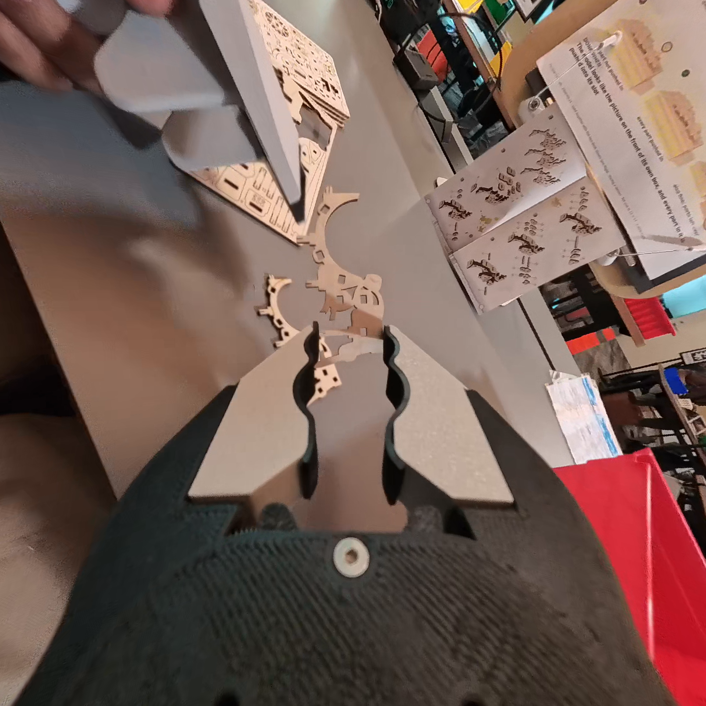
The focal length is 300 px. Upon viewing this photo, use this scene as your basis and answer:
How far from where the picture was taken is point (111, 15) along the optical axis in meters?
0.114

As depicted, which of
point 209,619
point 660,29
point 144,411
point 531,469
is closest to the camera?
point 209,619

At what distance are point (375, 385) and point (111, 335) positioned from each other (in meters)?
0.159

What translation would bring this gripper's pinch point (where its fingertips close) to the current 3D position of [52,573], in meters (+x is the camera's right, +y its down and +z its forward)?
(-0.156, 0.129, 0.001)

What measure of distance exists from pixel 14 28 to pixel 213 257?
10.3cm

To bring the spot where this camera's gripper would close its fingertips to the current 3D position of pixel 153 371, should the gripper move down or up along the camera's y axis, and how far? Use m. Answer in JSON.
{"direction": "down", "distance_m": 0.023}

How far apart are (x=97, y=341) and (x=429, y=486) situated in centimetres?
14.4

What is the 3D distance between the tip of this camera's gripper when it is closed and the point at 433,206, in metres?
0.323

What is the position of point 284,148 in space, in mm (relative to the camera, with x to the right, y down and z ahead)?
(-26, -79, 114)

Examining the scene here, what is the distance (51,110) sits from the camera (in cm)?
14.5

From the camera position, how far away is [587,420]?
54.1 centimetres

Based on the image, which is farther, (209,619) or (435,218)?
(435,218)

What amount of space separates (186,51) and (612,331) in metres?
3.420

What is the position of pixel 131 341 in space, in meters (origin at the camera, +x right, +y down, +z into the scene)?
(-0.101, -0.005, 0.135)

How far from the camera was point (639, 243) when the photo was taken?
13.39 inches

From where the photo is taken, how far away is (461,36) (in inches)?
57.25

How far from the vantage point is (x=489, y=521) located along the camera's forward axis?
0.059 metres

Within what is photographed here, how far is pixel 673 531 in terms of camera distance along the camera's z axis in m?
0.279

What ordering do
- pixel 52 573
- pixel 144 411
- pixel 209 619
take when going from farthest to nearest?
pixel 52 573 > pixel 144 411 > pixel 209 619

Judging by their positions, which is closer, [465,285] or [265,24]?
[265,24]

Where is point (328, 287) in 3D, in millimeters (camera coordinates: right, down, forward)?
(-12, -33, 147)

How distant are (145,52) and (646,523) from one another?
0.357 meters

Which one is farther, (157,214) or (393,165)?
(393,165)

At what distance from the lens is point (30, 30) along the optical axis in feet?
0.368

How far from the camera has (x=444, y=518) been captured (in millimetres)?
65

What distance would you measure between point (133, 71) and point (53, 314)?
0.315 ft

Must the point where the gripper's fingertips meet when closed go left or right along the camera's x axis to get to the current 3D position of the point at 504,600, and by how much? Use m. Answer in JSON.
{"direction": "right", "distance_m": 0.023}
